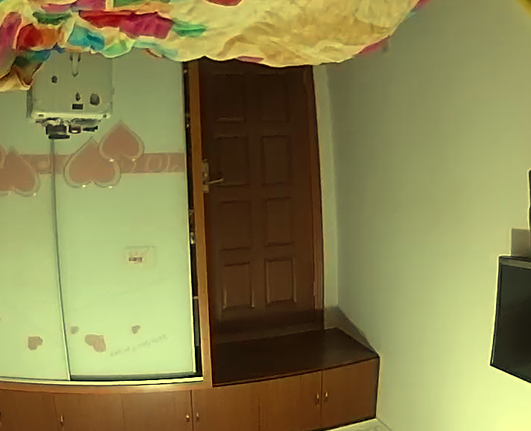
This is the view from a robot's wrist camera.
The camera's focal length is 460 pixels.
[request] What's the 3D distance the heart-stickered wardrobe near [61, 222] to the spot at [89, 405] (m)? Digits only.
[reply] 1.02
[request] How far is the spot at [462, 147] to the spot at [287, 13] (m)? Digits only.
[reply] 1.20
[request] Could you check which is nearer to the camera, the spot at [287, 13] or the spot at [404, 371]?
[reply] spot at [287, 13]
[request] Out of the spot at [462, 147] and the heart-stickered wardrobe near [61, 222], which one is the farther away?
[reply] heart-stickered wardrobe near [61, 222]
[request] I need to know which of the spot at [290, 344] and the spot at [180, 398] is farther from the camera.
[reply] spot at [290, 344]
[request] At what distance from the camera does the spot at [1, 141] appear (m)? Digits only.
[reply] 2.01
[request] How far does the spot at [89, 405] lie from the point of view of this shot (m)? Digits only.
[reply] 2.25
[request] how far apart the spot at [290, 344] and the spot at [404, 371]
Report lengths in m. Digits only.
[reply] 0.83
